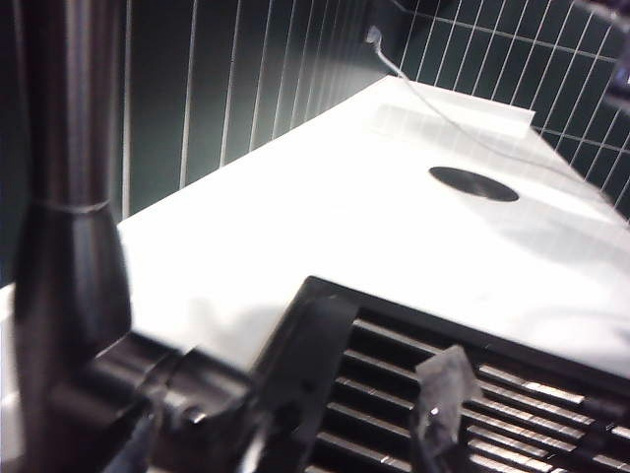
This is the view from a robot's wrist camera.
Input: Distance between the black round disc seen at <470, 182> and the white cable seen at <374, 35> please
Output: 0.43m
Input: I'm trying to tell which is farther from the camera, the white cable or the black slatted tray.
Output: the white cable
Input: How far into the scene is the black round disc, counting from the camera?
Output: 0.83m
